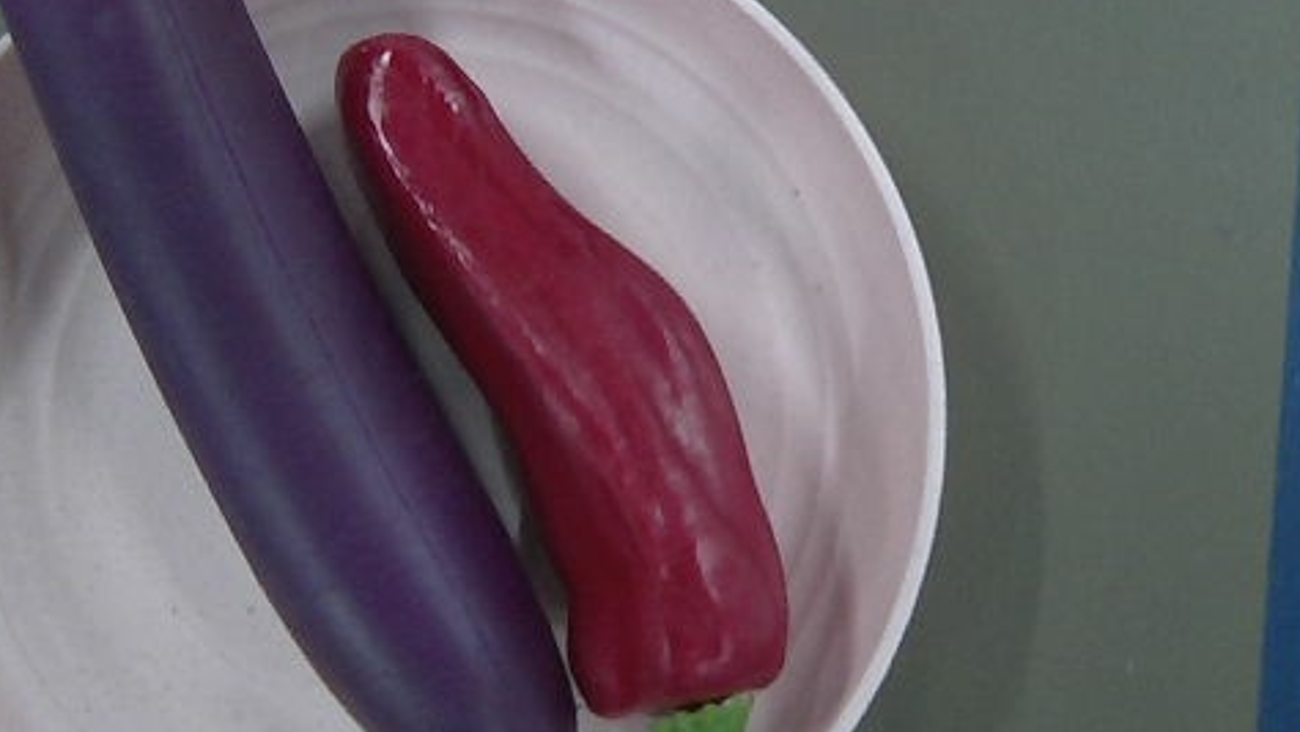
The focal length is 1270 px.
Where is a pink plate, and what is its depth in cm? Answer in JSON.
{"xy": [903, 327], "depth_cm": 22.6}
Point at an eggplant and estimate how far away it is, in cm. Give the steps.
Location: (245, 360)
Endpoints: (103, 263), (317, 163)
Span in the image = √((317 - 103)² + (263 - 163)²) = 236 px
True span ≈ 3.8 cm
Distance = focal length × true span / span in the image = 1270 × 3.8 / 236 = 20.4 cm
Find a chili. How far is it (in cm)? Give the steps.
Location: (585, 412)
Endpoints: (528, 497), (735, 409)
Span in the image = √((735 - 528)² + (497 - 409)²) = 225 px
True span ≈ 3.9 cm
Distance = focal length × true span / span in the image = 1270 × 3.9 / 225 = 22.0 cm
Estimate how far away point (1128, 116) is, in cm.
25.6
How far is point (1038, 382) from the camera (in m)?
0.25
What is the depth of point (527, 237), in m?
0.22
